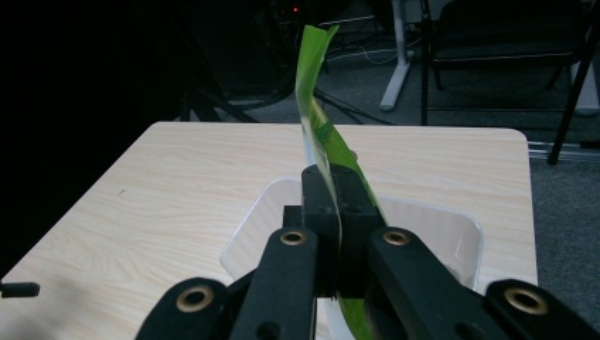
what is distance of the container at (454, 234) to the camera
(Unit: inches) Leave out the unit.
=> 12
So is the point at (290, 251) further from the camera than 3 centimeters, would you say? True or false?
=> true
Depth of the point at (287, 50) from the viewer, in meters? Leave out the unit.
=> 1.95
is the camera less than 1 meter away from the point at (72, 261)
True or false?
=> true
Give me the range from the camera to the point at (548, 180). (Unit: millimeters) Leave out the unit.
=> 1011
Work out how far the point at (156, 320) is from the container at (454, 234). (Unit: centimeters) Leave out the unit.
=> 30
